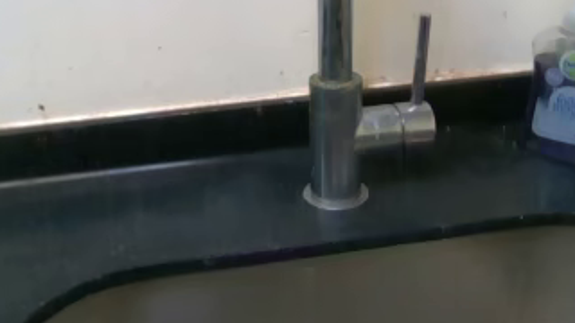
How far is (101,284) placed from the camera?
37.6cm

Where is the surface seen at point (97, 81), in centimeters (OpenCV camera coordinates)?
(-16.1, -6.8, 48.8)

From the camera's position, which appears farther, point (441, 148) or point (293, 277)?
point (441, 148)

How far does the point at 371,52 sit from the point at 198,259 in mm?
248

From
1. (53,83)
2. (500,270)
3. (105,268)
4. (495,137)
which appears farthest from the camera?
(495,137)

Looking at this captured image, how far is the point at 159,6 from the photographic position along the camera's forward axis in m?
0.471

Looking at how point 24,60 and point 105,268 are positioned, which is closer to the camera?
point 105,268

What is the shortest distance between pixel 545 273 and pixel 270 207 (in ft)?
0.666

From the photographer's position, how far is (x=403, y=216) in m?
0.429

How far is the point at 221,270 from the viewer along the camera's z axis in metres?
0.392

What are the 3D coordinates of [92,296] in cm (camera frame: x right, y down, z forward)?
(-12.3, 8.6, 36.8)

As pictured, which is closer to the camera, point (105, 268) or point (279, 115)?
point (105, 268)

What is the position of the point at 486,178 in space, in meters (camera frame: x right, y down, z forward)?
(0.156, 0.013, 0.475)

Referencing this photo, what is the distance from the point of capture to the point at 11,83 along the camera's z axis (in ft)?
1.560

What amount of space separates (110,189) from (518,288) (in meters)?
0.322

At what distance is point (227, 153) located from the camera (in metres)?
0.520

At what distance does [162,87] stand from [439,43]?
0.250 meters

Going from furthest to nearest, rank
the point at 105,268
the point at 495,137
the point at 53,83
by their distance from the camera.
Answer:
1. the point at 495,137
2. the point at 53,83
3. the point at 105,268

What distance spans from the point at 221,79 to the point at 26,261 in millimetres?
216

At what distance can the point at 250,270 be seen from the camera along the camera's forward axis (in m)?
0.395

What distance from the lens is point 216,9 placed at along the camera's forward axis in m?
0.480

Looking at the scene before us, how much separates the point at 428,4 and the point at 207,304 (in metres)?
0.317

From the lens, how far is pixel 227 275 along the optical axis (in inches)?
15.48
